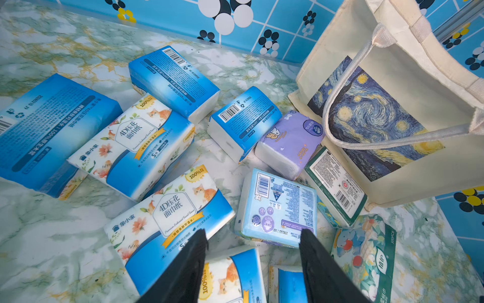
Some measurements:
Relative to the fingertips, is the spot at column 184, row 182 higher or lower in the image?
higher

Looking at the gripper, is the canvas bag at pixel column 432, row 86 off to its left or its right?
right

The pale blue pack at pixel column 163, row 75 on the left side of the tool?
yes

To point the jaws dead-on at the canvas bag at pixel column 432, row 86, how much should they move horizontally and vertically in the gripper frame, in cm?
right 27.5 cm, then up 4.3 cm

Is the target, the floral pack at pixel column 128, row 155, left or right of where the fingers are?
left

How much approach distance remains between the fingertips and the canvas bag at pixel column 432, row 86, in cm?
19.9 cm

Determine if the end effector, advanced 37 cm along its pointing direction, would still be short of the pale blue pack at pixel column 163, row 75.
no

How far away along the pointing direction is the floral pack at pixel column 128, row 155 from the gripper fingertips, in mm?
131 mm

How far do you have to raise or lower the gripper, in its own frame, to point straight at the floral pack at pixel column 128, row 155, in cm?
down 2.8 cm

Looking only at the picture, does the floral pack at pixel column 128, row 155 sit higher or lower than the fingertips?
higher

